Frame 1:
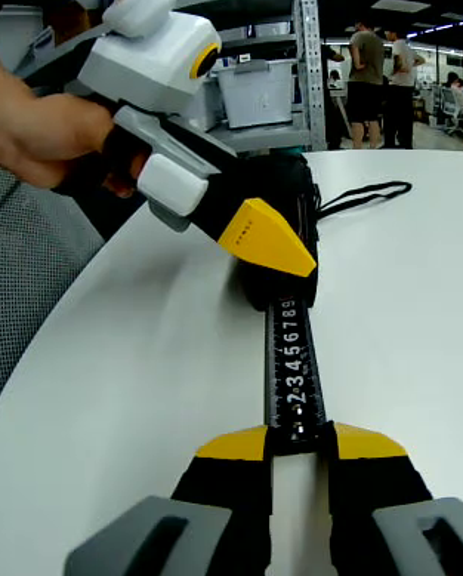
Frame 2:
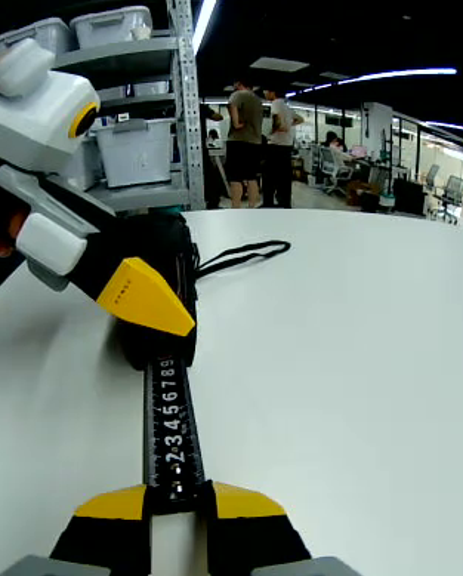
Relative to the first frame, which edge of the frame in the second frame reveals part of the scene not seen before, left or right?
right
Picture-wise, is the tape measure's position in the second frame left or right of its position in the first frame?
left
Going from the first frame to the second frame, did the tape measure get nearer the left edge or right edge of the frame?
left edge
